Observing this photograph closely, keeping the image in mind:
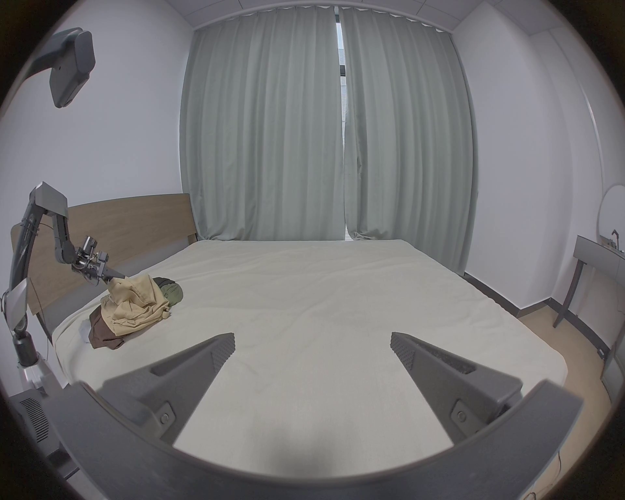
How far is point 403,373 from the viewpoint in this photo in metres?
0.306

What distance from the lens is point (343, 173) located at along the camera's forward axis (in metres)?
1.296

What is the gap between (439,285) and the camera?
0.668m

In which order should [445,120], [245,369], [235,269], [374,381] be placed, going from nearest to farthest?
[374,381]
[245,369]
[235,269]
[445,120]

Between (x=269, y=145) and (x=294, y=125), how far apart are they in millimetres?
264

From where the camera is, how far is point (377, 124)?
1.110 meters

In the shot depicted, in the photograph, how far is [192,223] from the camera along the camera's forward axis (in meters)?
1.402

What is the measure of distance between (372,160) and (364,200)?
1.086 feet

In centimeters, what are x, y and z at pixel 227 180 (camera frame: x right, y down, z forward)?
(-75.4, -61.4, 133.1)

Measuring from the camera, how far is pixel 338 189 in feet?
4.396

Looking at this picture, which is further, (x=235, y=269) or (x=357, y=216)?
(x=357, y=216)

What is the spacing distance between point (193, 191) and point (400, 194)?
1.899 meters

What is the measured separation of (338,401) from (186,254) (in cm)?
134.2

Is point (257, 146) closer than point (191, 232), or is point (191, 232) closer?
point (257, 146)

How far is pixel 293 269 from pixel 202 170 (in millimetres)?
1286

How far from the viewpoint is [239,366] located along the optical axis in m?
0.344

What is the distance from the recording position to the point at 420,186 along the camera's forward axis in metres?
1.273

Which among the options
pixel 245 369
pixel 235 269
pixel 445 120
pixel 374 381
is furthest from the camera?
pixel 445 120

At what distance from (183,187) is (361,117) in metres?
1.713

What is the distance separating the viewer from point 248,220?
1.464 metres

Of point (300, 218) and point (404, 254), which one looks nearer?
point (404, 254)

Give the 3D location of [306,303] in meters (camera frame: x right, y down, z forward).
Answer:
(-0.021, 0.193, 0.598)

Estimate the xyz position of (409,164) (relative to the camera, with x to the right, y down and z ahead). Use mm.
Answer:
(825, -729, 1219)
